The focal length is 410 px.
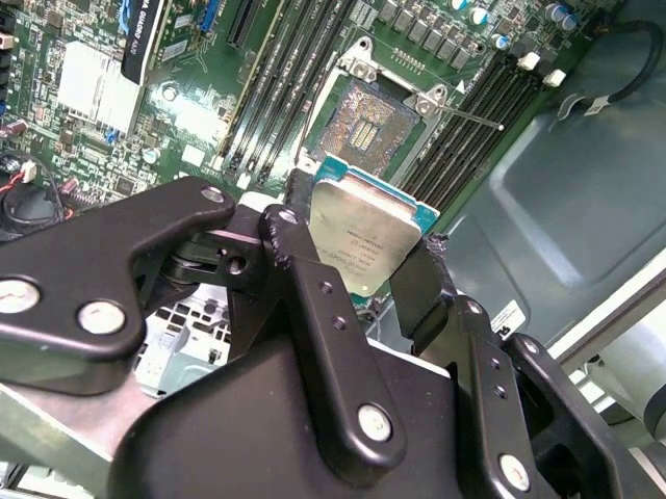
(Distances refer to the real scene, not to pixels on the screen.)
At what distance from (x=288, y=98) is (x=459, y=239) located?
0.151 meters

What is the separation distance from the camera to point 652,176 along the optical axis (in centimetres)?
17.9

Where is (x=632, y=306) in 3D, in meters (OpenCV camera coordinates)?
(0.116, 0.023, 0.158)

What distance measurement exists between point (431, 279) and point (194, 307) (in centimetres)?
27.8

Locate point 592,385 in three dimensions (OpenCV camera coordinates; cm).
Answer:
(27.2, 14.4, 42.4)

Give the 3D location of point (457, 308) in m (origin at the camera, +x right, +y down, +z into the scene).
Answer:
(0.036, 0.017, 0.117)

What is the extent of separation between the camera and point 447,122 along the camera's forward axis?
0.881 ft

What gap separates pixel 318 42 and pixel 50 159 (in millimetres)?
201

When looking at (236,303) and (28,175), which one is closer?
(236,303)

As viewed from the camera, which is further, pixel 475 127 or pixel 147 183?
pixel 147 183

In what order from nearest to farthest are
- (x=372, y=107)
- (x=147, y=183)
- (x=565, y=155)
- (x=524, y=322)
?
(x=524, y=322)
(x=565, y=155)
(x=372, y=107)
(x=147, y=183)

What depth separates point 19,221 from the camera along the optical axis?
286mm

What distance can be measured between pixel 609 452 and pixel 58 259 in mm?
114

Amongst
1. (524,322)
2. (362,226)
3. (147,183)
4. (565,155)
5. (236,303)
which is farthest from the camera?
(147,183)

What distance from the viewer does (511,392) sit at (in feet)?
0.282

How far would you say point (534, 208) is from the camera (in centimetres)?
23.8

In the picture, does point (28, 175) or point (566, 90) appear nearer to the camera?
point (566, 90)

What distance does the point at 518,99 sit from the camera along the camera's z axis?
10.21 inches

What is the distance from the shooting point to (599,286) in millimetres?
175

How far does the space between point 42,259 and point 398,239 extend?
0.106 meters

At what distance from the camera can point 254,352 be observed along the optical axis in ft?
0.242

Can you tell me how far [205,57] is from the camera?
9.75 inches

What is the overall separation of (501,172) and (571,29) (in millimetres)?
91
